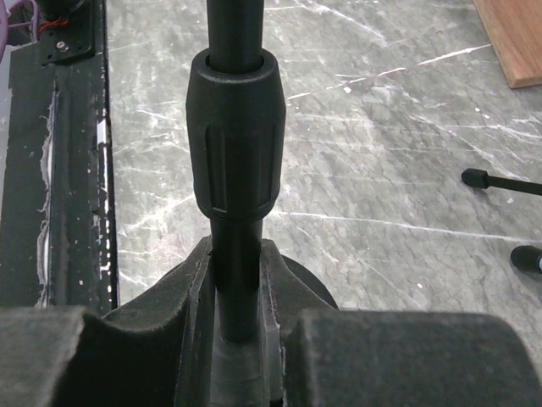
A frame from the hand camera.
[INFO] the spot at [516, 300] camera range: 11.3 inches
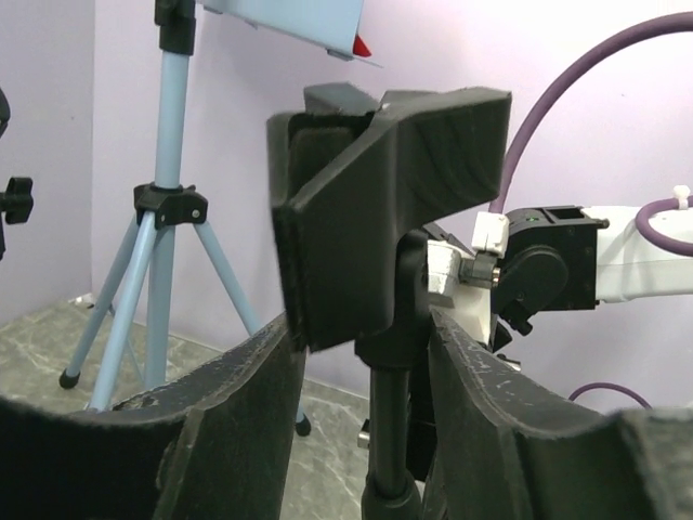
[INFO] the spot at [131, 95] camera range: 28.0 inches
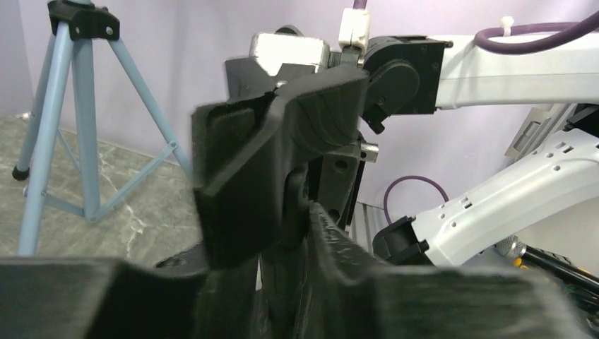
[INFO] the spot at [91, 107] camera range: 13.2 inches
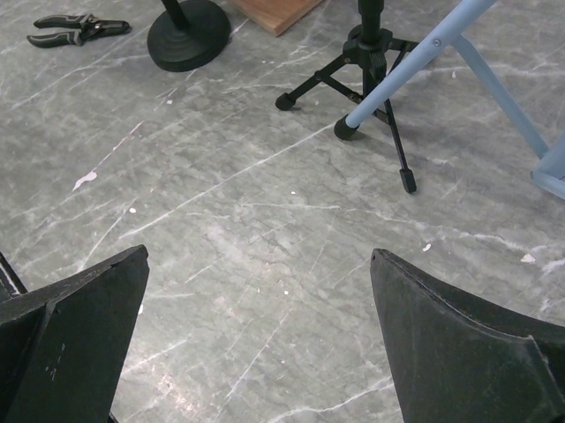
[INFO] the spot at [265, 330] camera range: 12.7 inches
